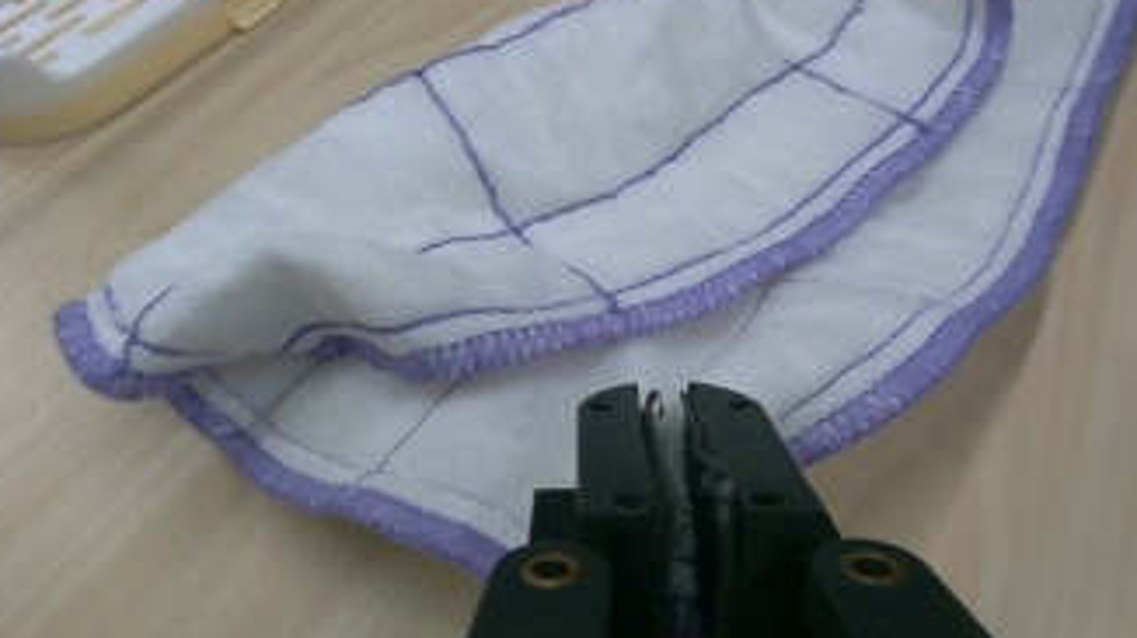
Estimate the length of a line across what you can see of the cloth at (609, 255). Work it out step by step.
True size ≈ 23.3 cm
Edges: (171, 400), (1112, 90)
Size in pixels = √((1112 - 171)² + (400 - 90)²) = 991 px
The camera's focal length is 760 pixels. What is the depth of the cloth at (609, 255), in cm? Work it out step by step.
Depth = focal length · true size / size in pixels = 760 · 23.3 / 991 = 17.9 cm
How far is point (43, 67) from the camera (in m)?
0.200
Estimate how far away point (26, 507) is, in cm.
15.1
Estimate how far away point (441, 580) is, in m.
0.128
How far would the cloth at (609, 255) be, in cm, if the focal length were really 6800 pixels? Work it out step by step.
Depth = focal length · true size / size in pixels = 6800 · 23.3 / 991 = 159.9 cm
